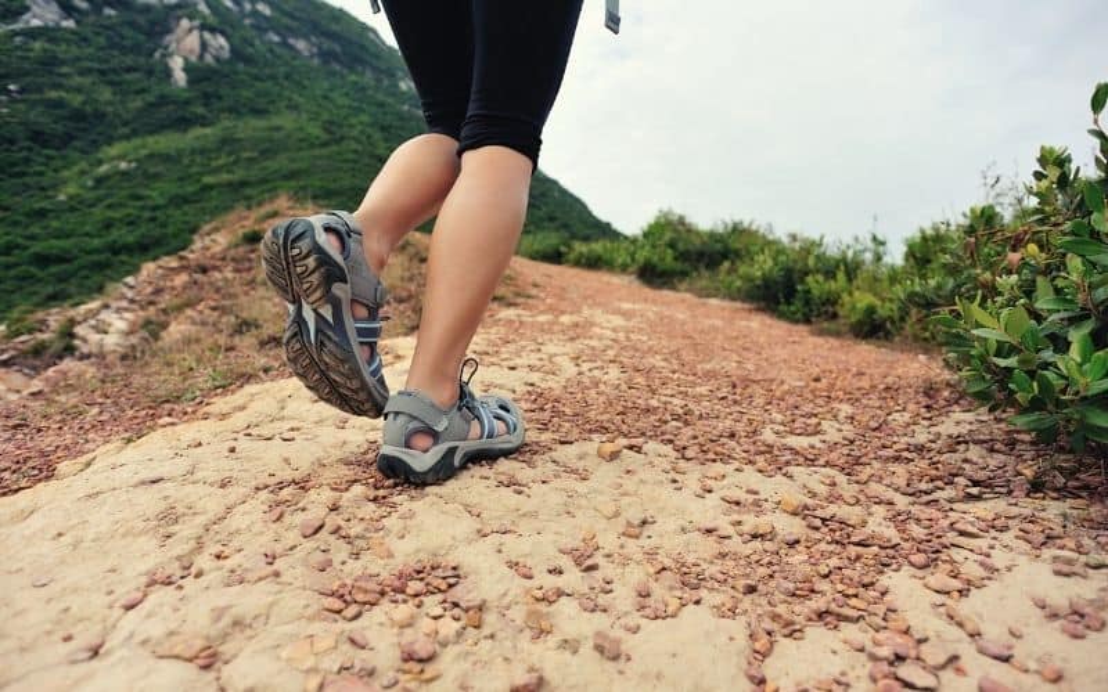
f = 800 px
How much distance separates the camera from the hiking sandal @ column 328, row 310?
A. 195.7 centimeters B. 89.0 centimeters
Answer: B.
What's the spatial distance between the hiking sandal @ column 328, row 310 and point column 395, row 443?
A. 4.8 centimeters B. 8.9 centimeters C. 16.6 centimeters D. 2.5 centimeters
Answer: C.
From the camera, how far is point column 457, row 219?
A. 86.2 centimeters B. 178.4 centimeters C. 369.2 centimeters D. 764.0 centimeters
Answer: A.
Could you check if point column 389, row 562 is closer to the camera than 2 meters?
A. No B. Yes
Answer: B.
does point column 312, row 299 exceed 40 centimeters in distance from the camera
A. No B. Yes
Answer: B.
